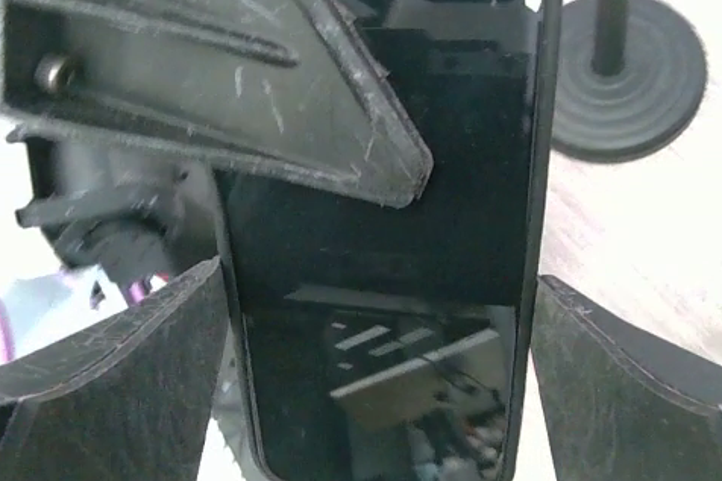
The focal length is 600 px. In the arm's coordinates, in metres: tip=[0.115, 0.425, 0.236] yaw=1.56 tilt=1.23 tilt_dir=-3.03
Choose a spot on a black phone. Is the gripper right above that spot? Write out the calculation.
Black phone: at (381, 320)
Going straight down, the gripper lands at: (377, 286)
Offset right in the picture ≈ 0.001 m
Offset up in the picture ≈ -0.008 m
Picture right, in the arm's axes = (cos(yaw), sin(yaw)) = (cos(1.56), sin(1.56)) = (0.011, 1.000)
Picture up, in the arm's axes = (-sin(yaw), cos(yaw)) = (-1.000, 0.011)
Move = offset right * picture right + offset up * picture up = 0.001 * (0.011, 1.000) + (-0.008) * (-1.000, 0.011) = (0.008, 0.001) m
Goal = tip + move = (0.115, 0.425) + (0.008, 0.001) = (0.123, 0.426) m
Length of the move = sqrt(0.008^2 + 0.001^2) = 0.008 m
Lined up (within 0.02 m)? 0.008 < 0.02, so yes
